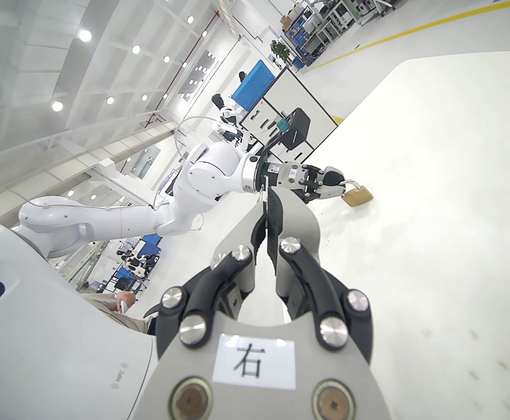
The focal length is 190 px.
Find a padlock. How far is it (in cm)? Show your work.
Position in the image: (358, 196)
Edge pixels: (344, 201), (361, 185)
Size in pixels = √((361 − 344)² + (201 − 185)²) = 23 px
Real size ≈ 4.1 cm
Distance = focal length × real size ÷ size in pixels = 190 × 4.1 ÷ 23 = 33.9 cm
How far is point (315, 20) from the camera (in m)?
4.435
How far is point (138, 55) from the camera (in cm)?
403.4
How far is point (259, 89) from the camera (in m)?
2.349
